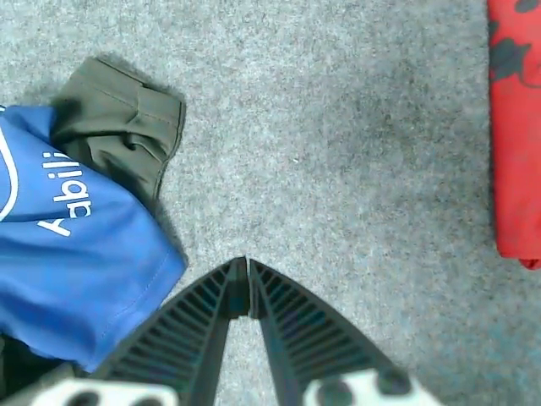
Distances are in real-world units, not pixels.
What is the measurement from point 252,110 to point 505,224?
0.547 feet

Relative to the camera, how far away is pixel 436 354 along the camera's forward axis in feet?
0.787

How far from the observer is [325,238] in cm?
24.4

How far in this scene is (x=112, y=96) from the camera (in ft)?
0.808

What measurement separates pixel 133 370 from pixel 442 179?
0.211 meters

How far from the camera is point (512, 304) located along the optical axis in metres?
0.234

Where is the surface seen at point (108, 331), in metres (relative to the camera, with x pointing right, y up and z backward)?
(-0.103, -0.082, -0.246)

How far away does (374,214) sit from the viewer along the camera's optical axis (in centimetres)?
24.0

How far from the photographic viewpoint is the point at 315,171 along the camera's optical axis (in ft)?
0.798

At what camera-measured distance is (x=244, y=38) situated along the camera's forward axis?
0.245 metres

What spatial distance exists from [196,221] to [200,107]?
74mm

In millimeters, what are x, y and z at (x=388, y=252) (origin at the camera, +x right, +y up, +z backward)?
(75, -30, -240)

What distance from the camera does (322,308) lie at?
0.101 metres

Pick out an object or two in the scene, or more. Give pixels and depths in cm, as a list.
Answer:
- crumpled blue shirt [68,271]: 21.8 cm

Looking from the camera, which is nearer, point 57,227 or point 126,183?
point 57,227

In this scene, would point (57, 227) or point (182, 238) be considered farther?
point (182, 238)

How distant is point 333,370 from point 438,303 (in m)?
0.185
